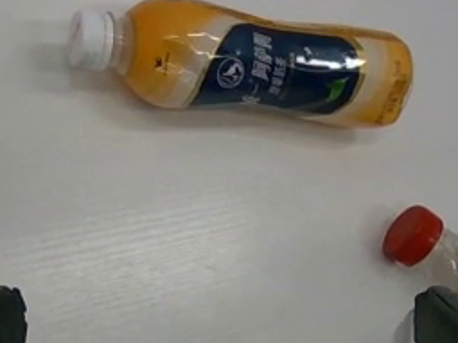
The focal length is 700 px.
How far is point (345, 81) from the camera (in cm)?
43.0
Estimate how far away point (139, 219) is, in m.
0.399
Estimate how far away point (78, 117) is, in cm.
39.5
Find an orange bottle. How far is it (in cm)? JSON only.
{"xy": [184, 52], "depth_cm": 37.7}
